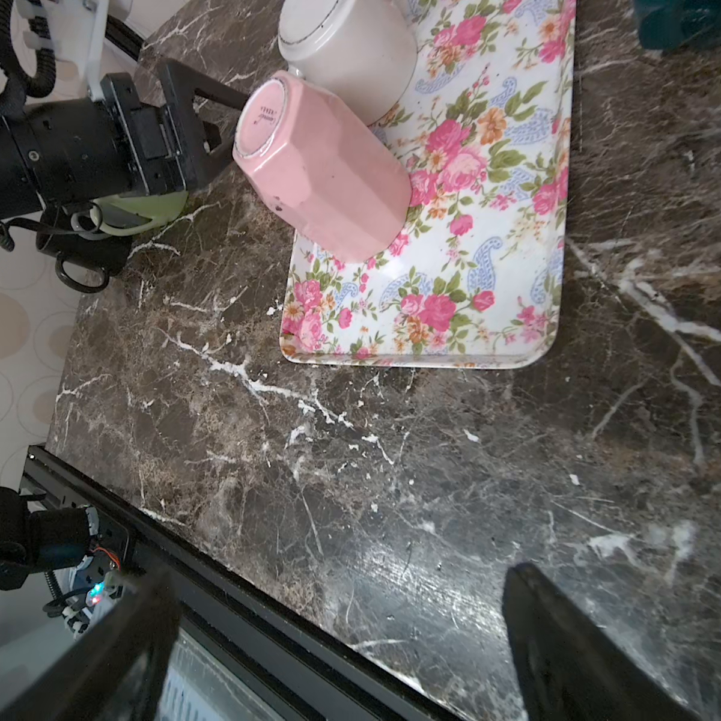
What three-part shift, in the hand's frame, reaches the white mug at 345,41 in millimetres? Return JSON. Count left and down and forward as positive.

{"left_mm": -5, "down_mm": -145, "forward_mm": 283}

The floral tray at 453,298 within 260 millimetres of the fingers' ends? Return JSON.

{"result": true}

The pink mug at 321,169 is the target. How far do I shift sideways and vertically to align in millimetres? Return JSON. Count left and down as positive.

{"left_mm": 10, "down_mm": -72}

